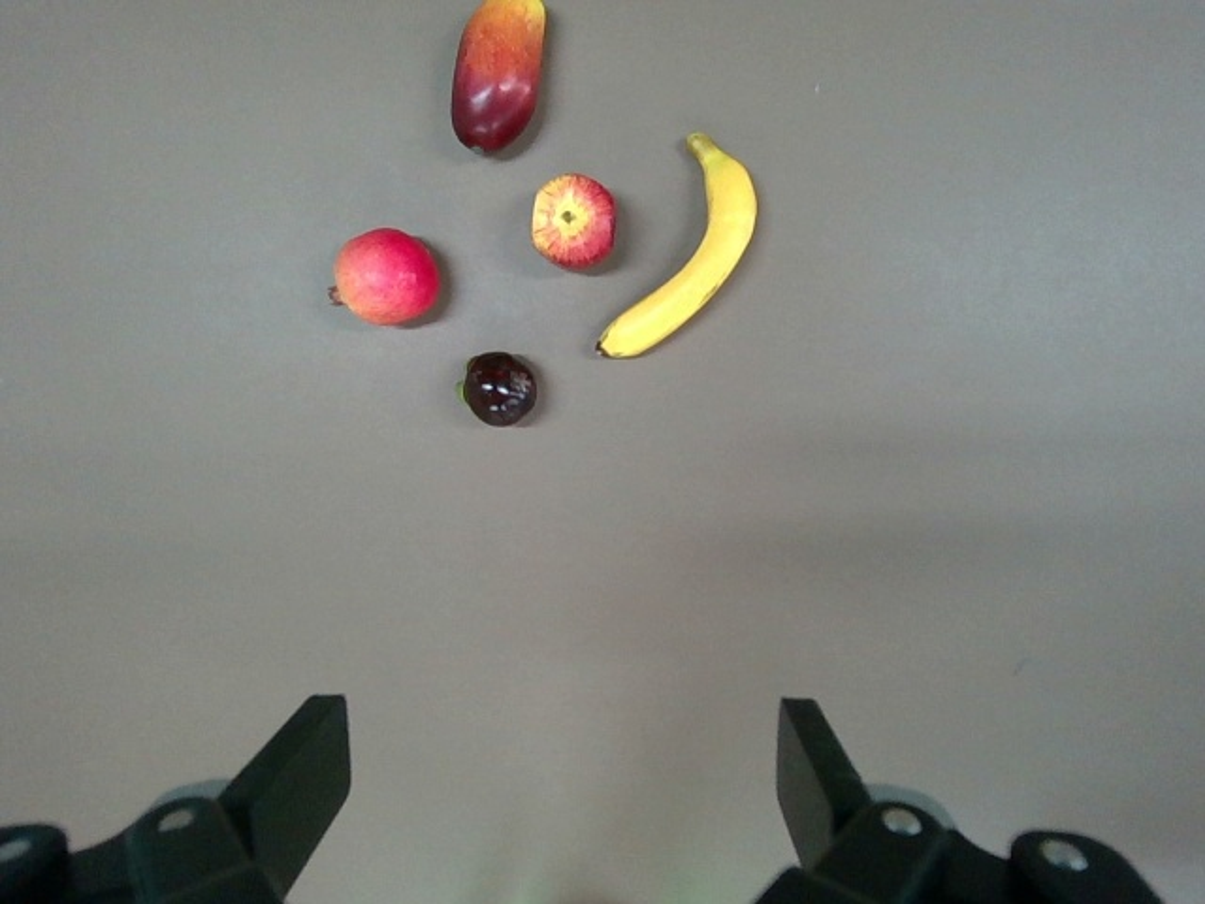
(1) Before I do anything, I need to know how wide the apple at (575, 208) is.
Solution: 63 millimeters
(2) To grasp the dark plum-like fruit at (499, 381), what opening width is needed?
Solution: 61 millimeters
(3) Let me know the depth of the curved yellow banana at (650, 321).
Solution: 585 millimeters
